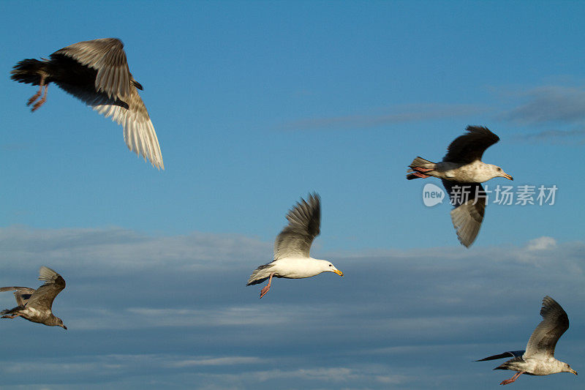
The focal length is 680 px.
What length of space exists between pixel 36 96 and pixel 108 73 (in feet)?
9.69

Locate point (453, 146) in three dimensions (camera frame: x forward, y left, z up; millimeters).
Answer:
(19219, -4513, 1357)

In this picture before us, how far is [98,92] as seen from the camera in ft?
53.3

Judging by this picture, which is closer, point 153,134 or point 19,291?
point 153,134

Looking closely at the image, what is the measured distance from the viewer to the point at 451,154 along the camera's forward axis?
19469 mm

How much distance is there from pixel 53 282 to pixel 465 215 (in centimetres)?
1278

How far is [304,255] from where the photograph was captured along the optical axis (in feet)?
58.1

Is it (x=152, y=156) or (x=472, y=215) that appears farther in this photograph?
(x=472, y=215)

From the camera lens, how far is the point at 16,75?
1518 cm

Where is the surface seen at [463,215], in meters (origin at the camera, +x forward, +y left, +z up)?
(21.58, -5.41, -0.65)

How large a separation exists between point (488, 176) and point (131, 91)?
10356 millimetres

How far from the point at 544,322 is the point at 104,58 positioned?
47.7 feet

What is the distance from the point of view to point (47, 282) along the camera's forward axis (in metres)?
20.4

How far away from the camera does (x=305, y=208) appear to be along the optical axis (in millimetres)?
16953

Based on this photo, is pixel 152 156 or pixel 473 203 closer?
pixel 152 156

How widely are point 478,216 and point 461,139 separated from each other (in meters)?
3.75

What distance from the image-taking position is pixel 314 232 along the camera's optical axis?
1727cm

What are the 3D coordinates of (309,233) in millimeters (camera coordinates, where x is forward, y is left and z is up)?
(17281, -434, -980)

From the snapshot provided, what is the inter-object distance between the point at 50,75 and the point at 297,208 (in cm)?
656

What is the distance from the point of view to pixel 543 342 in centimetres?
2030

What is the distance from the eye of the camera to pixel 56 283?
20453mm
